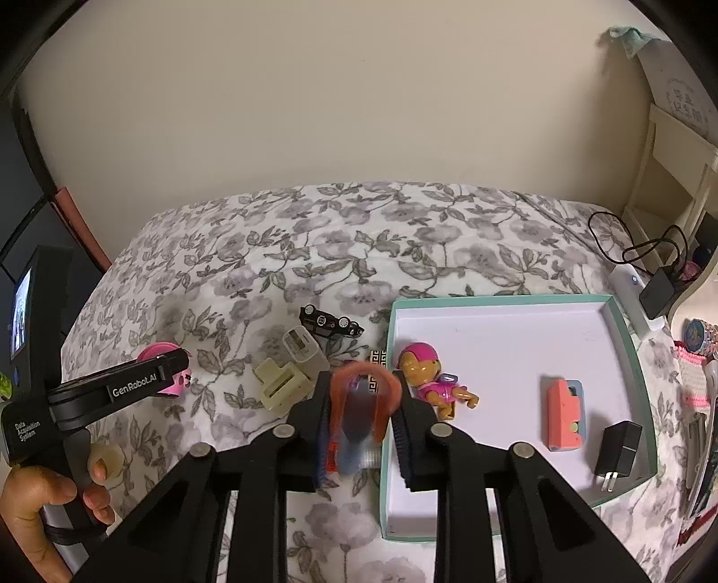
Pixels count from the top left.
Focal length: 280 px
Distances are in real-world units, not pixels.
The spot at pixel (505,131) and the spot at pixel (318,159) sit about 382 millimeters from each other.
The spot at pixel (161,350) and the spot at pixel (212,177) sit about 578 millimeters from each other.
The spot at pixel (248,458) and the spot at pixel (563,436) sit about 253 millimeters from each other.
The spot at pixel (505,131) and the spot at pixel (212,177) differ in depth, and the closer of them is the spot at pixel (505,131).
The range from the camera to the spot at pixel (318,159) is 512 millimeters.
Measured from the camera, the spot at pixel (248,458) is 64 millimeters away.
